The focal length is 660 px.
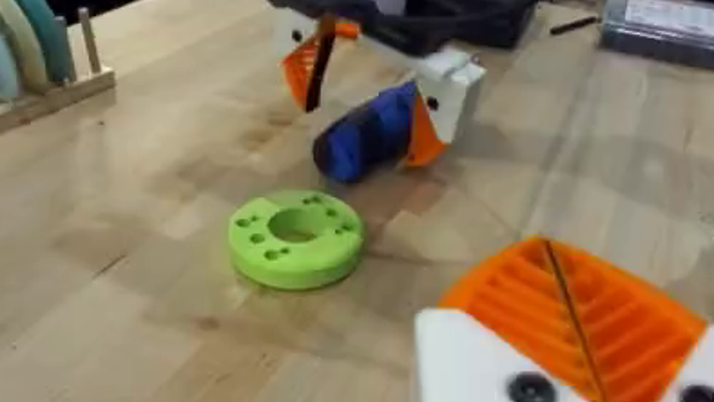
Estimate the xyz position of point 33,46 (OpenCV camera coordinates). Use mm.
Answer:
(-262, -125, 555)

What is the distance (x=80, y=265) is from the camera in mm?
427

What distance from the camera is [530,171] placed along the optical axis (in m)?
0.554

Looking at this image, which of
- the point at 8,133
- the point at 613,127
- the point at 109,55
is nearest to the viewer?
the point at 8,133

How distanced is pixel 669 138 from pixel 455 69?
11.25 inches

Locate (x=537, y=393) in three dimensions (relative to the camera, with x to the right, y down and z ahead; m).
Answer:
(0.031, 0.033, 0.111)

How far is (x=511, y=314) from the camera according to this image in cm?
13.7

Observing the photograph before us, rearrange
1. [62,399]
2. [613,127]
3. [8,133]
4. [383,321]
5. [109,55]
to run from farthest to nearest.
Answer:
[109,55], [613,127], [8,133], [383,321], [62,399]

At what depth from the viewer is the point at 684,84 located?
28.76 inches

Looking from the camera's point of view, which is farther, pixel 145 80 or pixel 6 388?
pixel 145 80

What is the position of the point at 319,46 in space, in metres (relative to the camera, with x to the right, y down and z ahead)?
(-0.027, -0.114, 0.495)

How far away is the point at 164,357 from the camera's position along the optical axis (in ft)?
1.198

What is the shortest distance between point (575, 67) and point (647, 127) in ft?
0.466

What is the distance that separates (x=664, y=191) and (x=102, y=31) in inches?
24.05

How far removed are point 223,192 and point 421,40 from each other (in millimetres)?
185

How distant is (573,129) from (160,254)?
0.396 meters

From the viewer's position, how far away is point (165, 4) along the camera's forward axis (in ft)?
2.783

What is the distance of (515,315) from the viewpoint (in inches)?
5.37

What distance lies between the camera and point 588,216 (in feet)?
1.646

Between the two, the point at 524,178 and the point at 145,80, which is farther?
the point at 145,80

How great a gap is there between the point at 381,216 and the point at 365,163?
5.3 centimetres

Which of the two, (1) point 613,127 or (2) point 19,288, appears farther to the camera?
(1) point 613,127

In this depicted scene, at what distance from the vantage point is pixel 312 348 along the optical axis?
37.6 centimetres
